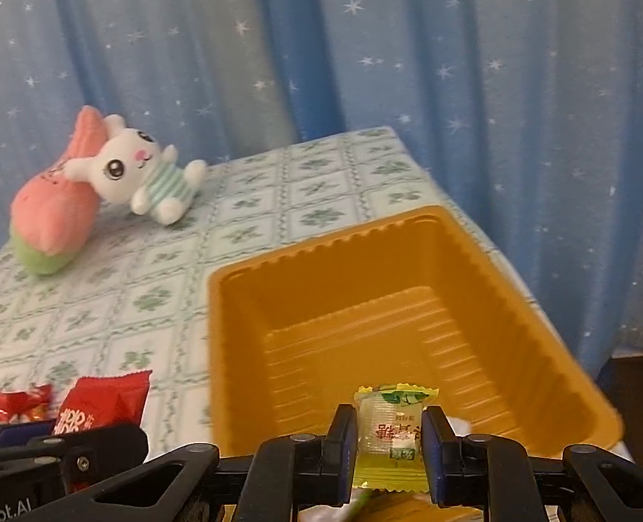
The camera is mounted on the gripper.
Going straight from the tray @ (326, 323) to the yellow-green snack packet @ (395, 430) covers 28.7 cm.
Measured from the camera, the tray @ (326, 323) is 41.7 cm away.
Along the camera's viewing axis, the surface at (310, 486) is 8.6 cm out.
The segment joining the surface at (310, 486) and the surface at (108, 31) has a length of 95.5 cm.
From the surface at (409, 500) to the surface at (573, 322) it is 91.4 cm.
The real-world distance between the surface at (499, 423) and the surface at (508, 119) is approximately 66.2 cm.
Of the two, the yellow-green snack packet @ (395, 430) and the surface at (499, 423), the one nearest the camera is the yellow-green snack packet @ (395, 430).
